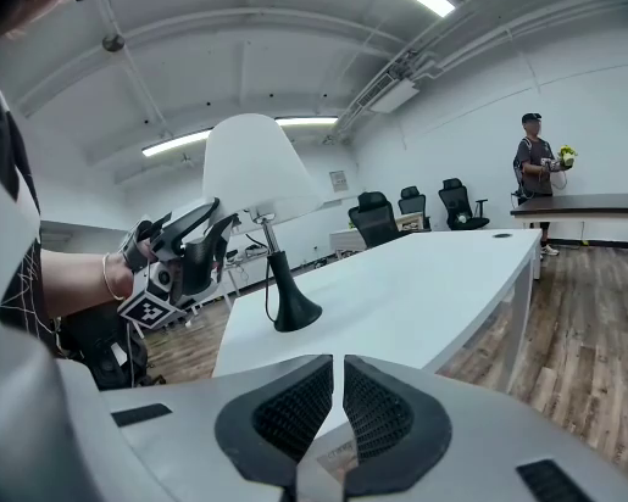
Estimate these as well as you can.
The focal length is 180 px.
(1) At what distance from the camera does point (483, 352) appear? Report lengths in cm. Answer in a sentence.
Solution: The estimated depth of point (483, 352) from the camera is 73.7 cm.
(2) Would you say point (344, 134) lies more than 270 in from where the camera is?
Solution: No
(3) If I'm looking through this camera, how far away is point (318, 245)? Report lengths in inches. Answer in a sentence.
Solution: In camera coordinates, point (318, 245) has a depth of 186.4 in.
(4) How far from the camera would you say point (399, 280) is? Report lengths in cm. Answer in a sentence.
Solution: The estimated depth of point (399, 280) from the camera is 37.6 cm.
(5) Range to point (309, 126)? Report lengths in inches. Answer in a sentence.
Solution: Point (309, 126) lies at roughly 151.0 in from the camera.
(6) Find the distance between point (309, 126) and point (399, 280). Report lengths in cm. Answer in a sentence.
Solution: Measured in 3D, the distance from point (309, 126) to point (399, 280) is 453.3 cm.
